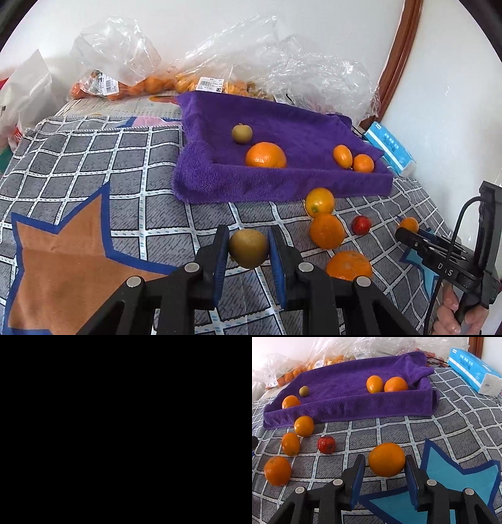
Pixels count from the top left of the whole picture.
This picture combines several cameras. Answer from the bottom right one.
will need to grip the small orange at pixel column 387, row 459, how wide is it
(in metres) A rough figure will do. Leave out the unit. 0.03
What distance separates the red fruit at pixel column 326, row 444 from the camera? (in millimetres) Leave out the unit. 145
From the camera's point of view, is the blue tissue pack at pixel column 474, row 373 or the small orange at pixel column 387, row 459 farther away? blue tissue pack
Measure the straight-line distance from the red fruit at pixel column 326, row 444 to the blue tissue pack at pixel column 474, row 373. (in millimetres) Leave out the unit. 312
